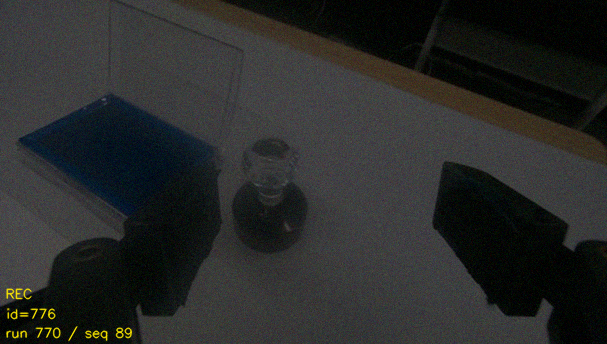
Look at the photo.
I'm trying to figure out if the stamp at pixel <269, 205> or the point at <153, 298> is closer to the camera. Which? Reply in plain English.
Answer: Of the stamp at pixel <269, 205> and the point at <153, 298>, the camera is closer to the point at <153, 298>.
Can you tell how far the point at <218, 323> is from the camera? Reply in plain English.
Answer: The range from the camera to the point at <218, 323> is 18.3 cm.
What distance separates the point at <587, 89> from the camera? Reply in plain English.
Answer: In camera coordinates, the point at <587, 89> has a depth of 127.7 cm.
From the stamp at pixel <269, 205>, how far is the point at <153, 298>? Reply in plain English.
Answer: Measured in 3D, the distance from the stamp at pixel <269, 205> to the point at <153, 298> is 14.2 cm.
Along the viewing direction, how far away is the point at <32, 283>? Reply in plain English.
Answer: The distance between the lens and the point at <32, 283> is 18.8 cm.
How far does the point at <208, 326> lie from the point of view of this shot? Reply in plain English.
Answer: The point at <208, 326> is at a depth of 18.2 cm.
